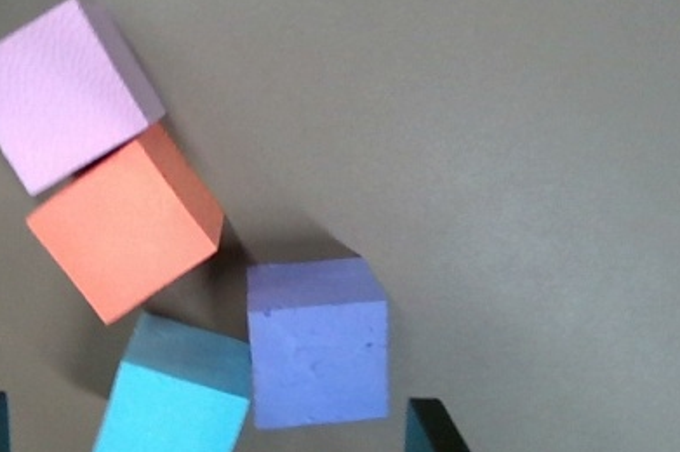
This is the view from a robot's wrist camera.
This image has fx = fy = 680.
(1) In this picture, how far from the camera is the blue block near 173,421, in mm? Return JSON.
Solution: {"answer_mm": 312}
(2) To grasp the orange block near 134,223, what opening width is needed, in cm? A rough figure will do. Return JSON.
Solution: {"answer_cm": 8}
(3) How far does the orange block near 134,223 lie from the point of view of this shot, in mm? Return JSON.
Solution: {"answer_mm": 292}
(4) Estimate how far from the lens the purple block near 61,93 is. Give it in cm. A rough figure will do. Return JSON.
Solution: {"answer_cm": 28}
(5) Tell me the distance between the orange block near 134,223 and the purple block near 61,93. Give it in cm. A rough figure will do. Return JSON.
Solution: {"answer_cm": 6}
